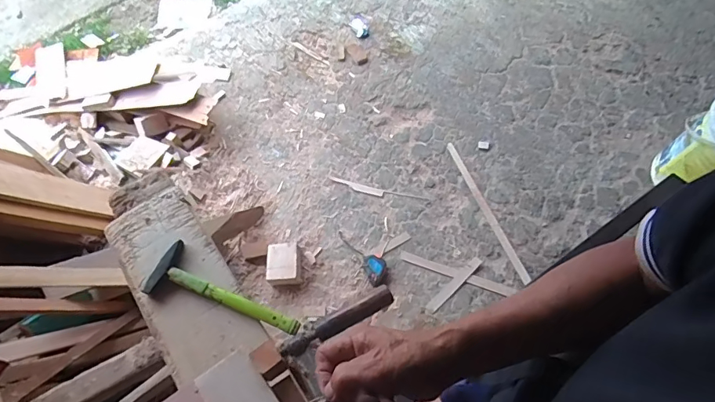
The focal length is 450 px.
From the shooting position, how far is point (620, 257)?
40.6 cm

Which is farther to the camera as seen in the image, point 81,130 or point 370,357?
point 81,130

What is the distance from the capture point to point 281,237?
1.45m

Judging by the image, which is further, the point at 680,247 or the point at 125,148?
the point at 125,148

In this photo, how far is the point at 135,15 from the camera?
2038 millimetres

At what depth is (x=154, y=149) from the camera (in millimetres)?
1504

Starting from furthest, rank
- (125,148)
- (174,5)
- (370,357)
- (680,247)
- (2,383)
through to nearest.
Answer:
(174,5) → (125,148) → (2,383) → (370,357) → (680,247)

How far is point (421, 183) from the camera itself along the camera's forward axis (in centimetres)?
154.5

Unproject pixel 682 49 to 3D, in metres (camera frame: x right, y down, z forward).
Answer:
(1.311, -0.609, 1.800)

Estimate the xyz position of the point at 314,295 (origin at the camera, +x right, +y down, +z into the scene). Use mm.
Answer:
(-131, 290, 1371)

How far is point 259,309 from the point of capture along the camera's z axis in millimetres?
660

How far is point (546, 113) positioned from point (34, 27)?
2.22 meters

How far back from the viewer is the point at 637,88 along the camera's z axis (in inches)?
67.35

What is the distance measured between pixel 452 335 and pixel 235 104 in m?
1.47

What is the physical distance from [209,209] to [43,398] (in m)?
0.81

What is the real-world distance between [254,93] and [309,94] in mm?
213

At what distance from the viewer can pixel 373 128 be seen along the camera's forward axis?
1643 millimetres

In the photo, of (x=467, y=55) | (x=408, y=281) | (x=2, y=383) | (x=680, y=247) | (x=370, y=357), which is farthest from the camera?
(x=467, y=55)

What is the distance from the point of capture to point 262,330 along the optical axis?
0.66 metres

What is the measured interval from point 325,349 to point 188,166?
124.4 cm

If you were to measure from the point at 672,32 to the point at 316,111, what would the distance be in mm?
1518

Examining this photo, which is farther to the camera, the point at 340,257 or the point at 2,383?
the point at 340,257

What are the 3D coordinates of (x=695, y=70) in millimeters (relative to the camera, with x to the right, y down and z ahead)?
(1323, -510, 1745)
